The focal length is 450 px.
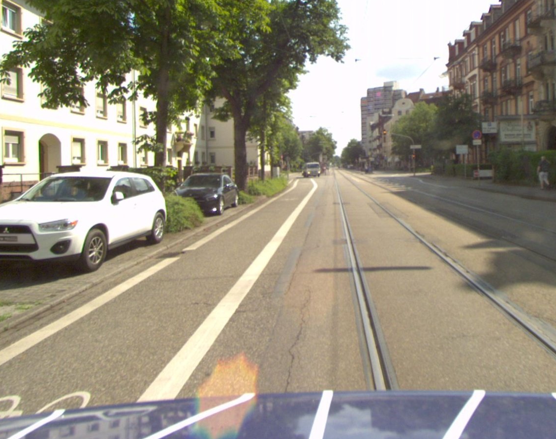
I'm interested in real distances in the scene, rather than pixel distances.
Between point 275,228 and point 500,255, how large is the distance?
6.44m

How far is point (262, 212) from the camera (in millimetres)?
17188

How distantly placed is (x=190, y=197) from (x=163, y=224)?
4.75 meters

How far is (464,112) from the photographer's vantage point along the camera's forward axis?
4732 centimetres

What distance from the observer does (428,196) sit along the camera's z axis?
21.2m

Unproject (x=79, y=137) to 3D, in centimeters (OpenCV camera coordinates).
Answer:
(-1123, -486, 2704)

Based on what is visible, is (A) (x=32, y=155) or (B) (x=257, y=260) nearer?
(B) (x=257, y=260)

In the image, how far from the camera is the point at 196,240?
11837 mm

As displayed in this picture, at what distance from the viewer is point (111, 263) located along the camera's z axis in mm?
9121

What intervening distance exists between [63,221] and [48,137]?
64.8ft

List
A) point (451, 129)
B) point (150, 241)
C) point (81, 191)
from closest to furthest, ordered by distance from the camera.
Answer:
1. point (81, 191)
2. point (150, 241)
3. point (451, 129)

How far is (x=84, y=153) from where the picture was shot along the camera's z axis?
1089 inches

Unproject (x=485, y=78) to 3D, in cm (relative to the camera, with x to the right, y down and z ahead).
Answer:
(2374, -1591, 4713)

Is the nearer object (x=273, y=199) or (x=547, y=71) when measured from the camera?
(x=273, y=199)

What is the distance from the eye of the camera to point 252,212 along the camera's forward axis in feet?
57.8

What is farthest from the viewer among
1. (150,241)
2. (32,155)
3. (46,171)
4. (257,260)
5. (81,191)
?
(46,171)

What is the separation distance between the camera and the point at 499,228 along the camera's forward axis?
34.9ft

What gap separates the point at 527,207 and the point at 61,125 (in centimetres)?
2331

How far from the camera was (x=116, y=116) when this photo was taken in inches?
1228

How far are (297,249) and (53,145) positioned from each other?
67.9 ft

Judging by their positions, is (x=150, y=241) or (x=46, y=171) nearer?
(x=150, y=241)

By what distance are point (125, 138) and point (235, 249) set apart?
1000 inches

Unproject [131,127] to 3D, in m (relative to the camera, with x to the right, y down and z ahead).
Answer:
(-10.41, -6.81, 33.36)
